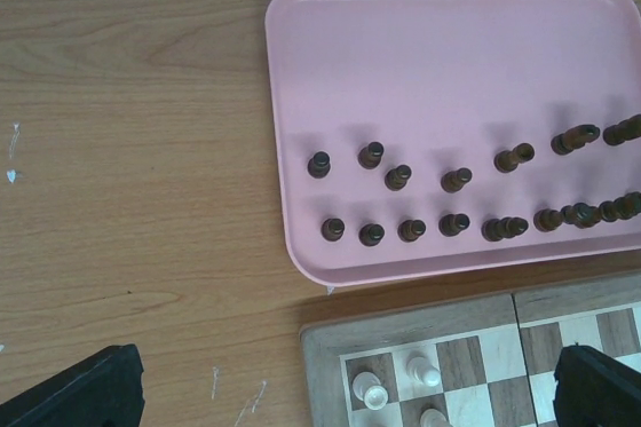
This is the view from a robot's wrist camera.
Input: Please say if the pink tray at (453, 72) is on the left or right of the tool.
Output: right
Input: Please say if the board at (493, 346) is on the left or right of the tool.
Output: right
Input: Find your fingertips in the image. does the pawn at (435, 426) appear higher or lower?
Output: lower
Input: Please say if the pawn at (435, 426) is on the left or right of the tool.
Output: right
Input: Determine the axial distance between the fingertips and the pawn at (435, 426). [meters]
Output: approx. 0.116 m
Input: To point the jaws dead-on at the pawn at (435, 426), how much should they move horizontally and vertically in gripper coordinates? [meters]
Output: right: 0.052 m; down: 0.156 m
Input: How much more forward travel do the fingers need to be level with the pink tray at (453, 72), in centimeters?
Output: approx. 28.4 cm
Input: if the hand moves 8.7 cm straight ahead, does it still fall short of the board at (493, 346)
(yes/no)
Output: yes
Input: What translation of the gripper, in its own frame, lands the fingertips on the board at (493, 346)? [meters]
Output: right: 0.095 m; down: 0.131 m; forward: 0.156 m
